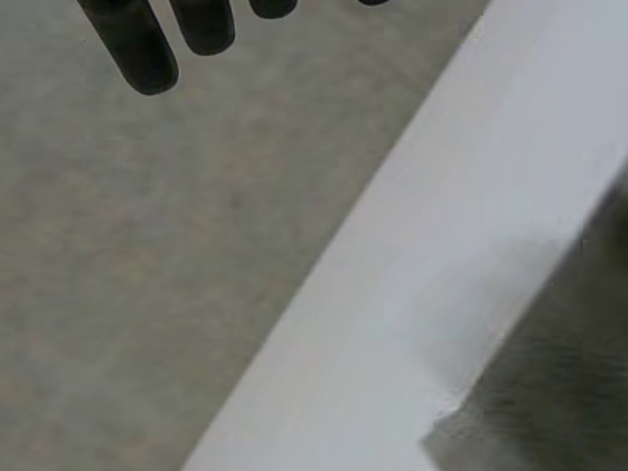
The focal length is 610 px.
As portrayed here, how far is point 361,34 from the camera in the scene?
60.5 cm

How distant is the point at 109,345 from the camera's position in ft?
1.970

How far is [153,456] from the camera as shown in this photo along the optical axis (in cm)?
62.6

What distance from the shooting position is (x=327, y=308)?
0.526 m

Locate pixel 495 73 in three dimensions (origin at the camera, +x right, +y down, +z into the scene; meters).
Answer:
(0.149, -0.134, 0.486)

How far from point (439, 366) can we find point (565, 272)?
0.290ft

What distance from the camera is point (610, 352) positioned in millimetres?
220

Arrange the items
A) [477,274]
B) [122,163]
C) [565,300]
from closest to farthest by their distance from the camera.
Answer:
[565,300]
[477,274]
[122,163]

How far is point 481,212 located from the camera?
0.374 metres

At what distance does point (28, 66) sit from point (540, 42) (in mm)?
427

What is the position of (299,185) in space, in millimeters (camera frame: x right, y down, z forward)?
(-13, -50, 616)

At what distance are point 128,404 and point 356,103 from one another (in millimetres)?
370

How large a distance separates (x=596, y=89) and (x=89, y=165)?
0.434 meters

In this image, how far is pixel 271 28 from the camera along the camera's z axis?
0.586 m

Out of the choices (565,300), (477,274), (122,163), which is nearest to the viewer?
(565,300)

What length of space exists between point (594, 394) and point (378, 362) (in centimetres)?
18.0

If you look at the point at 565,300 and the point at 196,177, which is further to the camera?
the point at 196,177

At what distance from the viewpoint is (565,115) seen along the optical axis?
1.138 feet

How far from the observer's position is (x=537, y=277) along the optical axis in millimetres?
287

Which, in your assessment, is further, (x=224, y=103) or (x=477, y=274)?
(x=224, y=103)

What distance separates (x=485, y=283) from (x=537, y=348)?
0.230 ft

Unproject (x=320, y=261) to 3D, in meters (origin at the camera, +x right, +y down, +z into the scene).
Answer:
(0.008, 0.026, 0.617)
